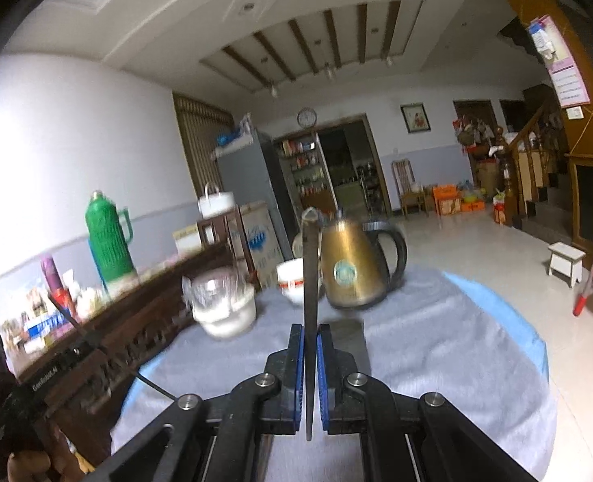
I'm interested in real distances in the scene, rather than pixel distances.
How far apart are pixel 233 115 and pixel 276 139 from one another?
3.337 ft

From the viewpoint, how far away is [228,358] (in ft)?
1.66

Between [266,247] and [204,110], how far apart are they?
2.27 metres

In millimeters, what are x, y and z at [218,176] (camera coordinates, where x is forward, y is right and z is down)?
(3122, -1031, -863)

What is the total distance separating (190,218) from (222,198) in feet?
2.15

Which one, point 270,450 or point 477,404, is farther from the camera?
point 270,450

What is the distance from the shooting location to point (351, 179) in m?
4.92

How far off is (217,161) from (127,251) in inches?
104.39

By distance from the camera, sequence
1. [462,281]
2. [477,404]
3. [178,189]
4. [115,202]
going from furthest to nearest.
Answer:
[178,189] → [115,202] → [462,281] → [477,404]

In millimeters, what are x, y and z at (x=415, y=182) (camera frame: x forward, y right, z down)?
(4221, 2208, -1135)

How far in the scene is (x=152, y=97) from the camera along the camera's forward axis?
2027mm

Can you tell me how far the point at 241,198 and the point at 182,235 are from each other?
1.31 meters

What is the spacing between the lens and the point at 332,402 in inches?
2.58

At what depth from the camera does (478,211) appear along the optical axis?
3227 mm

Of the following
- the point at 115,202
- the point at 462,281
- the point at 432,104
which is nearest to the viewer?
the point at 462,281

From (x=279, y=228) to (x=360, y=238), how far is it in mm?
2545

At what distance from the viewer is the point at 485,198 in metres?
3.55

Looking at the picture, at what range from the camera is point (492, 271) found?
4.979ft

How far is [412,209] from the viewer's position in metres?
4.22

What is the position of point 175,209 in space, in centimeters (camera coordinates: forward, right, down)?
(221.8, -117.7, -32.9)

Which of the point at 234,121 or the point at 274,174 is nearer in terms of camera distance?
the point at 274,174

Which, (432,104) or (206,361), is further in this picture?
(432,104)

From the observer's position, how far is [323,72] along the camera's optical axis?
3466mm
